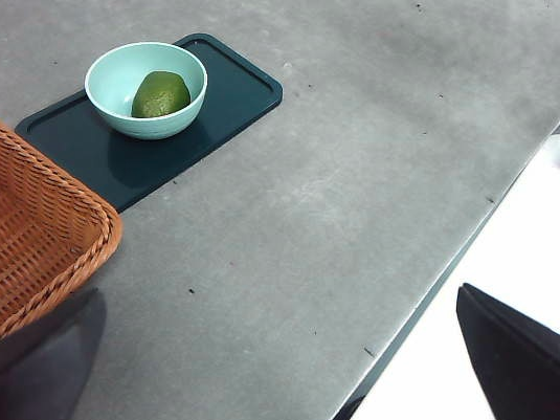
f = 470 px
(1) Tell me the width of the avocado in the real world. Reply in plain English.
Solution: The avocado: about 5.6 cm.
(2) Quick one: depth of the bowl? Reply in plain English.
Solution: Close to 51.7 cm.
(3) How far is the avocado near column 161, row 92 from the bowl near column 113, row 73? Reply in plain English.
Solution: ~5.9 cm
